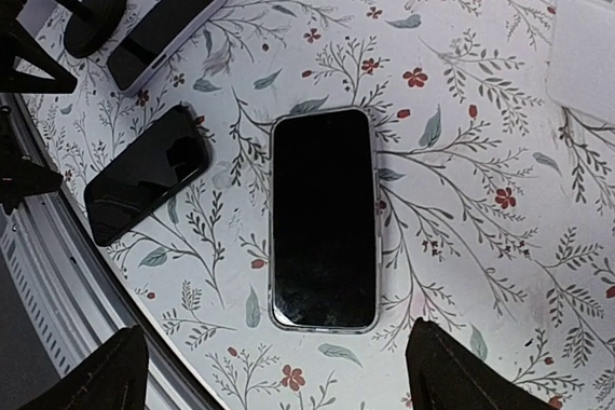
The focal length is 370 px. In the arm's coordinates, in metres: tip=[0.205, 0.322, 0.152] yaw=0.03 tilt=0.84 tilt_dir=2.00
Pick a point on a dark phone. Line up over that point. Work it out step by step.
Dark phone: pixel (179, 11)
Going straight down, the gripper lands at: (363, 305)
Error right in the image ≈ -0.153 m
Error up in the image ≈ 0.277 m
Image right, in the arm's axes = (cos(yaw), sin(yaw)) = (cos(0.03), sin(0.03)) = (1.000, 0.030)
Image up, in the arm's axes = (-sin(yaw), cos(yaw)) = (-0.030, 1.000)
Move = error right × image right + error up × image up = -0.153 × (1.000, 0.030) + 0.277 × (-0.030, 1.000) = (-0.161, 0.272) m
Target = tip + move = (0.205, 0.322) + (-0.161, 0.272) = (0.044, 0.594) m
Distance to move = √((-0.161)² + 0.272²) = 0.316 m
Lined up before moving (within 0.02 m)? 0.316 ≥ 0.02, so no
